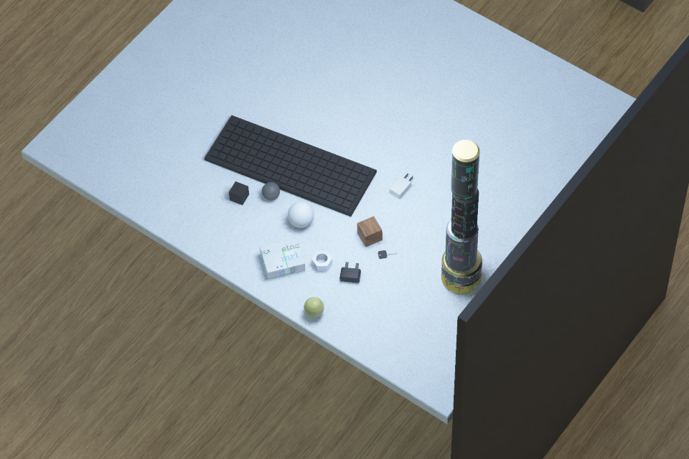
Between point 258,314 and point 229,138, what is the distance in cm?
72.3

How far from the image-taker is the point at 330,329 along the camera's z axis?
4.317 m

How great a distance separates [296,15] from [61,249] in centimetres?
96.3

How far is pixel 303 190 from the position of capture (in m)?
4.495

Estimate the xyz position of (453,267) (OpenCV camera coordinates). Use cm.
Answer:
(22.6, 8.0, 429.6)

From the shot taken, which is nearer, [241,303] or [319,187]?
[319,187]

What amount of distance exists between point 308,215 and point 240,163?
22.3cm

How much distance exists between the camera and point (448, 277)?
4.324 metres

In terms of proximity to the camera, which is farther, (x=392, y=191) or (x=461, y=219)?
(x=392, y=191)

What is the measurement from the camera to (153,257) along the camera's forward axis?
527.5 cm

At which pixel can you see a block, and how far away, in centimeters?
[239, 193], 447.6 centimeters

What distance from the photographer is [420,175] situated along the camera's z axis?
4.532 meters

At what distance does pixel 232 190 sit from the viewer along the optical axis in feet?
14.701

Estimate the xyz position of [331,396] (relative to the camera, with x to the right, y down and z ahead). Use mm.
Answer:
(-32, 406, 5038)

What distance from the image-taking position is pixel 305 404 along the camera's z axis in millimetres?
5026

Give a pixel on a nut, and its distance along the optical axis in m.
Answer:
(321, 256), 4.408 m

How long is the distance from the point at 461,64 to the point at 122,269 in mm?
1105

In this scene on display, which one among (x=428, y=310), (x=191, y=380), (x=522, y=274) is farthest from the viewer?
(x=191, y=380)

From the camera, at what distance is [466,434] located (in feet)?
13.869
